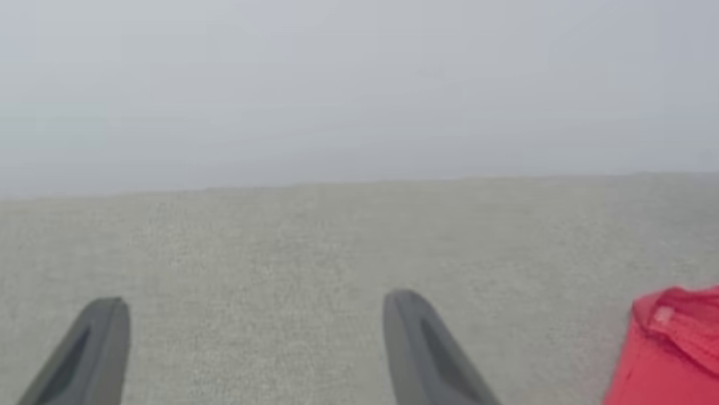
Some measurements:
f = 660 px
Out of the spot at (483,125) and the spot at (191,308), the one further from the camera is the spot at (483,125).
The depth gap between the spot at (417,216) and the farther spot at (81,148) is 14.6 centimeters.
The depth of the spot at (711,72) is 71.0 centimeters.
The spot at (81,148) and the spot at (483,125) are 38.8 centimeters apart.
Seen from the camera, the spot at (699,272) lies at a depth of 40.7 centimeters.
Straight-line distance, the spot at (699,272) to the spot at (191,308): 29.9 centimeters.
